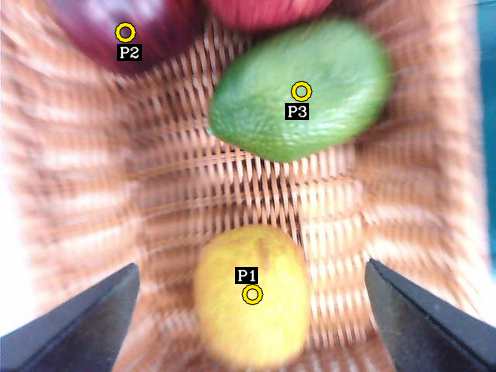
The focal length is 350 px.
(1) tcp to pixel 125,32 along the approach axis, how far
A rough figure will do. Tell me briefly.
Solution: 2 inches forward.
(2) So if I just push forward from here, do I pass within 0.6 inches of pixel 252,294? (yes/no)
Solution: no
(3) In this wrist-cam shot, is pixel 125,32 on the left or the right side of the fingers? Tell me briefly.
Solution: I'd say left.
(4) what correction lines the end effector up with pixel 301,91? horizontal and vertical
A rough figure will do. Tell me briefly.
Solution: Move the gripper 1 inch right and 2 inches up.
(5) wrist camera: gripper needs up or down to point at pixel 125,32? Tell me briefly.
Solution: Move the hand up.
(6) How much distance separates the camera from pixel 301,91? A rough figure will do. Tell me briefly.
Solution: I'd estimate 6 inches.
